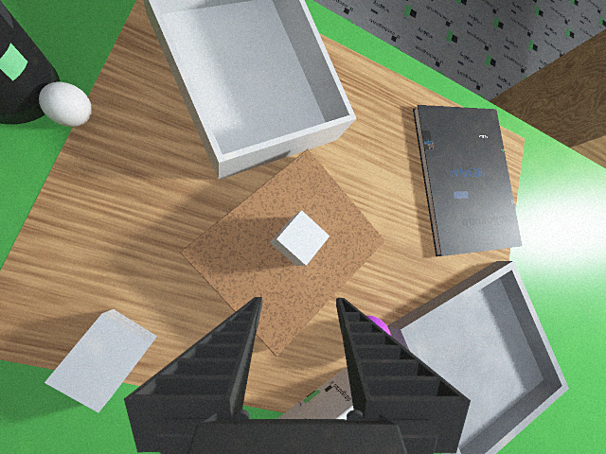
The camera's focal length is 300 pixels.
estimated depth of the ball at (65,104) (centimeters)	22.3
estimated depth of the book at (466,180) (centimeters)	34.9
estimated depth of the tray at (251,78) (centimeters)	29.7
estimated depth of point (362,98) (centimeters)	33.4
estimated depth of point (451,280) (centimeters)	33.5
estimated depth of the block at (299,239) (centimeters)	23.2
